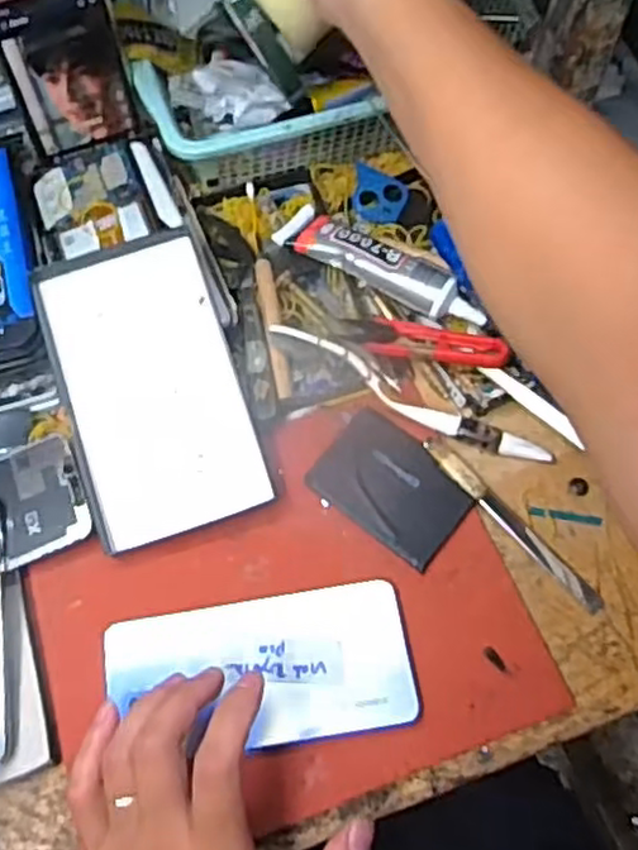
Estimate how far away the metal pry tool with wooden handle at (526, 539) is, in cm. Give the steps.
Edges: (432, 444), (599, 612)
True size ~ 13.6 cm
Size in pixels = sqrt((599 - 432)**2 + (612 - 444)**2) = 237 px
Focal length ~ 840 px
Depth = focal length * true size / size in pixels = 840 * 13.6 / 237 = 48.2 cm
